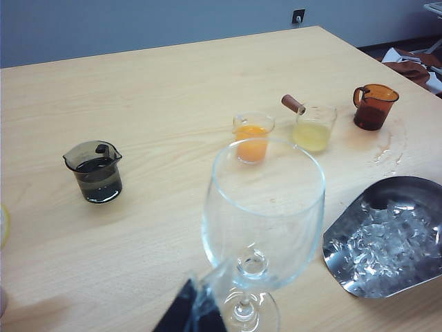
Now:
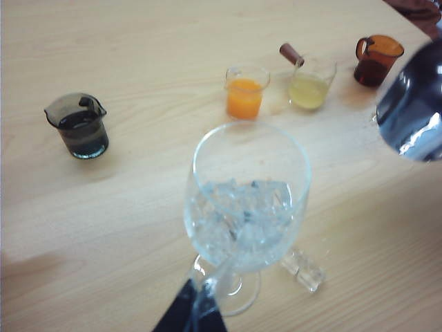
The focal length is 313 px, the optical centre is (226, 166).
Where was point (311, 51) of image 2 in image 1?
[311, 100]
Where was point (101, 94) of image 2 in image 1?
[116, 144]
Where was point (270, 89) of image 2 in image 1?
[275, 135]
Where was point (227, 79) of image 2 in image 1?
[235, 124]
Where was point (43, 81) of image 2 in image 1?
[61, 135]
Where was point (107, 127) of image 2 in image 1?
[121, 173]
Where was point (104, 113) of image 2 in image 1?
[120, 157]
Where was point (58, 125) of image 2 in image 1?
[75, 169]
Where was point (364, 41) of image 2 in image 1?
[360, 90]
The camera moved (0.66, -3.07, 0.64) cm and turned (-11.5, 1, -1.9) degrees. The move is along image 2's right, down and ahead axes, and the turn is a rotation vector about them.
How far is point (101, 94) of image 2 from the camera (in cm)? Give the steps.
Same point in image 1: (116, 144)
Lens distortion: small
With the camera's turn undone = (116, 144) rotated by (11.5, -1, 1.9) degrees = (108, 75)
Parallax in y = 75 − 94 = -19 px
Pixels from centre = 75 − 166 = -91 px
Depth = (focal length × move down − pixels from centre × move ahead) / parallax = (313 × (-3.07) − (-91) × 0.64) / (-19) = (-960.91 − (-58.24)) / (-19) = -902.67 / (-19) = 47.5 cm
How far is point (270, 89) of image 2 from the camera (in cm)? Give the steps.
Same point in image 1: (275, 135)
Lens distortion: small
With the camera's turn undone = (275, 135) rotated by (11.5, -1, 1.9) degrees = (273, 71)
Parallax in y = 71 − 89 = -18 px
Pixels from centre = 71 − 166 = -95 px
Depth = (focal length × move down − pixels from centre × move ahead) / parallax = (313 × (-3.07) − (-95) × 0.64) / (-18) = (-960.91 − (-60.8)) / (-18) = -900.11 / (-18) = 50.0 cm
